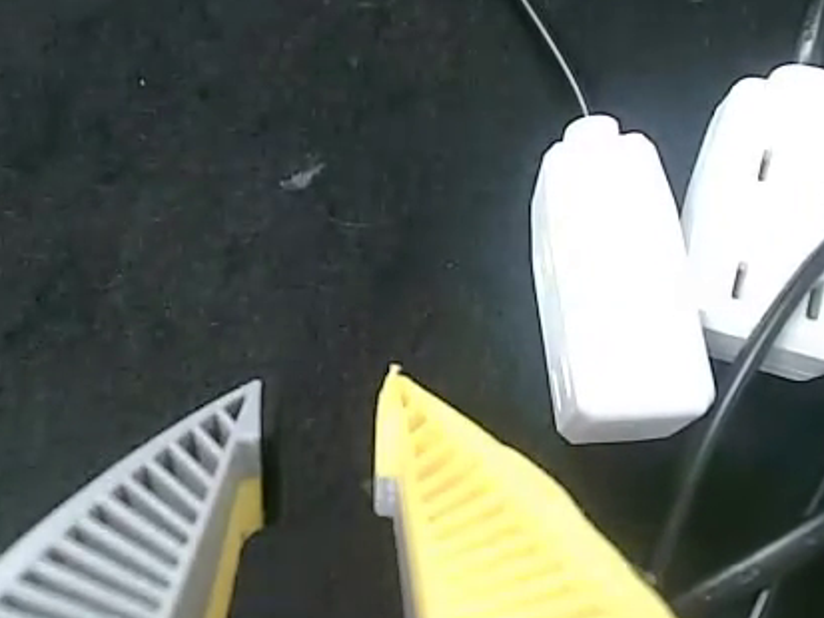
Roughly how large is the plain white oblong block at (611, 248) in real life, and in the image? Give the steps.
Real size ~ 5.3 cm
Endpoints: (591, 116), (640, 439)
Size in pixels = sqrt((640 - 591)**2 + (439 - 116)**2) = 327 px
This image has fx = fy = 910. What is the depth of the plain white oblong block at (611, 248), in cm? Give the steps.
Distance from the camera = focal length * real size / size in pixels = 910 * 5.3 / 327 = 14.7 cm
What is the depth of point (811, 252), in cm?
14.6
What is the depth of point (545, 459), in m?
0.16
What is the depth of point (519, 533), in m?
0.10
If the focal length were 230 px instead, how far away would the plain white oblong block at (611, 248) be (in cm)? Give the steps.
Distance from the camera = focal length * real size / size in pixels = 230 * 5.3 / 327 = 3.7 cm
